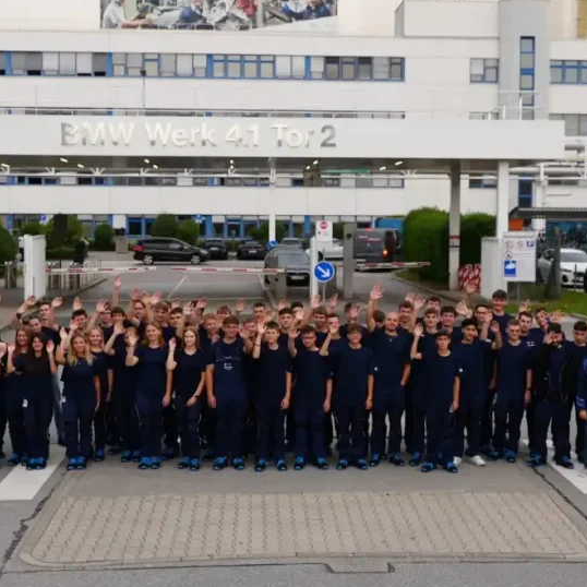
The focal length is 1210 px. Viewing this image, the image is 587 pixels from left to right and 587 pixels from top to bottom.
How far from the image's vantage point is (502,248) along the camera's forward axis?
30397mm

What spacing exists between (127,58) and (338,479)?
54.4 meters

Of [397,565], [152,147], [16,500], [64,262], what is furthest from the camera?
[64,262]

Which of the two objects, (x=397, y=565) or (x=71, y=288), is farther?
(x=71, y=288)

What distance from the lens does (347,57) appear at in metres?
64.2

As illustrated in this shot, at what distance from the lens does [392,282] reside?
45.8m

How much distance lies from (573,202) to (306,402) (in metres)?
51.4

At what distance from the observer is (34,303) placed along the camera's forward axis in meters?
14.8

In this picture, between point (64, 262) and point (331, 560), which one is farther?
point (64, 262)

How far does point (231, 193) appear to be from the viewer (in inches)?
2683

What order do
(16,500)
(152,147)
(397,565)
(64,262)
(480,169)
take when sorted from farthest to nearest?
1. (64,262)
2. (480,169)
3. (152,147)
4. (16,500)
5. (397,565)

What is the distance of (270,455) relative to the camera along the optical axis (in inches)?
523

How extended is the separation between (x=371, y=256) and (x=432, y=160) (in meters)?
18.6

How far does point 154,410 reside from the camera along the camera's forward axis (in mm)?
12779

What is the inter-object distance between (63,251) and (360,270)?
16.0 meters

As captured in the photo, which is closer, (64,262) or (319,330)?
(319,330)

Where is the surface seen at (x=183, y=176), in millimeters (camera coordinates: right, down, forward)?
(-6004, -6428, 66727)

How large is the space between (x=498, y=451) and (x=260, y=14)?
2603 inches

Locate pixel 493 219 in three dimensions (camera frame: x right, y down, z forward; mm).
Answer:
(6365, -2342, 38392)

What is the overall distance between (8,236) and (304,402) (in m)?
38.7

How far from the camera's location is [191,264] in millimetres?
60267

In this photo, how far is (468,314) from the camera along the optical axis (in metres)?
13.9

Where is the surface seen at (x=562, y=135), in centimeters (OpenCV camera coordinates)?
(753, -442, 3375)
